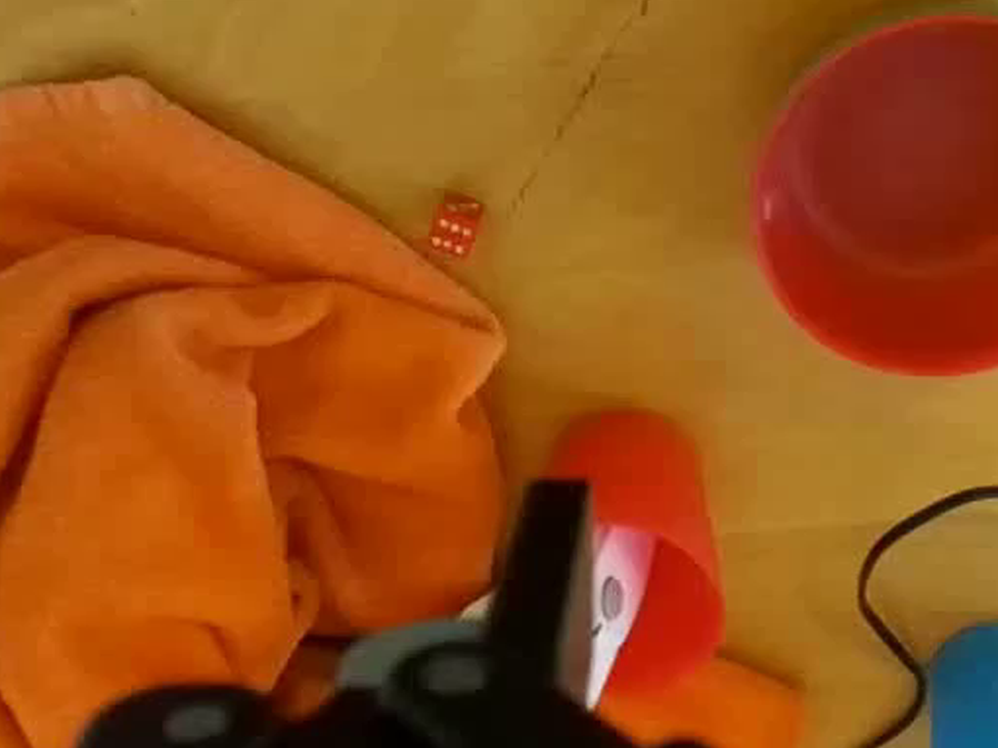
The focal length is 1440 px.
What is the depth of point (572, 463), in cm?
51.8
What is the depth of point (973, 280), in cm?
48.4
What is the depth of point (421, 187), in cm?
48.9
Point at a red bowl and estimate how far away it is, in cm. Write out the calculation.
Position in the image: (952, 177)
Edge pixels: (950, 14), (950, 373)
Size in pixels = 373 − 14 = 359 px
Real size ≈ 11.3 cm
Depth = focal length × real size ÷ size in pixels = 1440 × 11.3 ÷ 359 = 45.3 cm
